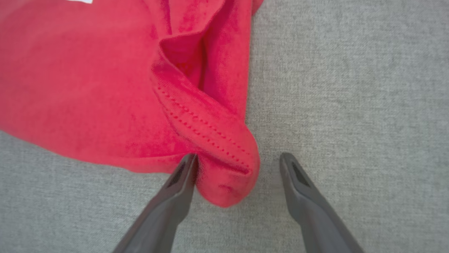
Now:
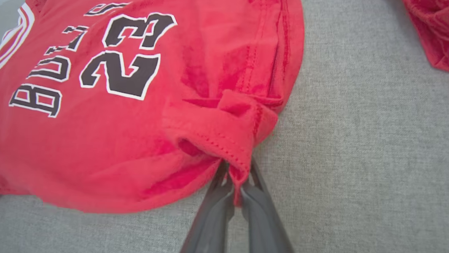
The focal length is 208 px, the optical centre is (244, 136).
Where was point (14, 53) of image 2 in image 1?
out of view
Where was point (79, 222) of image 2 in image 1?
[21, 147]
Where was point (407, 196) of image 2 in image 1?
[390, 92]
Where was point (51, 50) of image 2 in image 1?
out of view
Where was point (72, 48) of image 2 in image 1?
out of view
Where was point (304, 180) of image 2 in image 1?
[280, 80]
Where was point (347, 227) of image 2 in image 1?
[325, 127]
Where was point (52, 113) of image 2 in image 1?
out of view
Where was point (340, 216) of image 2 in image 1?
[318, 115]
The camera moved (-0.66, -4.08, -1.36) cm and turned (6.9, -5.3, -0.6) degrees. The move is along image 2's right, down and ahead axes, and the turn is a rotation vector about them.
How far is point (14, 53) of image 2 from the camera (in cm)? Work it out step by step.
In image 1: out of view, so can't triangulate
Depth by eye ≈ 22.4 cm
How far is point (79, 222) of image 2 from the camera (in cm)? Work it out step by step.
In image 1: (21, 147)
Lens distortion: too large to triangulate
Depth by eye ≈ 14.2 cm
